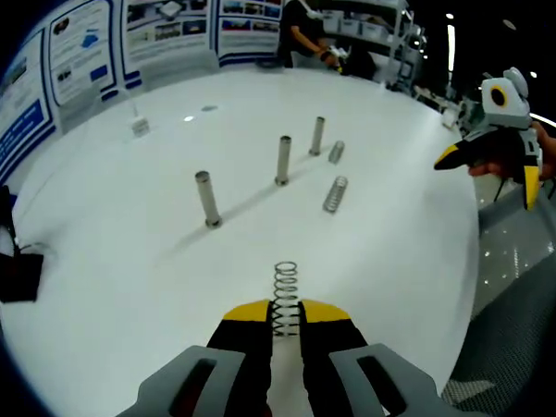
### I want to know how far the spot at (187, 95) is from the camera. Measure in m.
Its depth is about 0.508m.

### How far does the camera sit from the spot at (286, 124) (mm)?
That's 352mm.

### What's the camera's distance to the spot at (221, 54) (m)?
That's 1.617m.

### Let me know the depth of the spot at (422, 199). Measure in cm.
Roughly 23.4cm from the viewpoint.

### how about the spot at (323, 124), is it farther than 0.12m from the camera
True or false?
True

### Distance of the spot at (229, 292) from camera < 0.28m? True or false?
True

